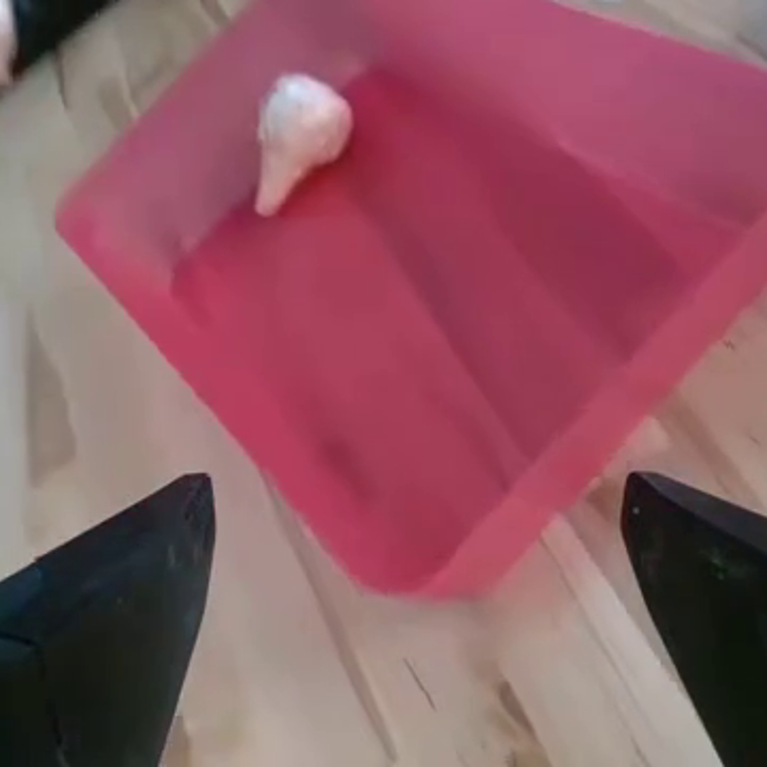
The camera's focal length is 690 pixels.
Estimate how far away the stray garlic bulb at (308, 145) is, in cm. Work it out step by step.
Physical size: about 4.0 cm
Edges: (260, 144), (343, 146)
Apparent size = sqrt((343 - 260)^2 + (146 - 144)^2) = 83 px
Distance from the camera = focal length * physical size / apparent size = 690 * 4.0 / 83 = 33.3 cm
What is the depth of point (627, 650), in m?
0.213
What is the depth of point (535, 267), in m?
0.282
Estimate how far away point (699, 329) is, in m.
0.209
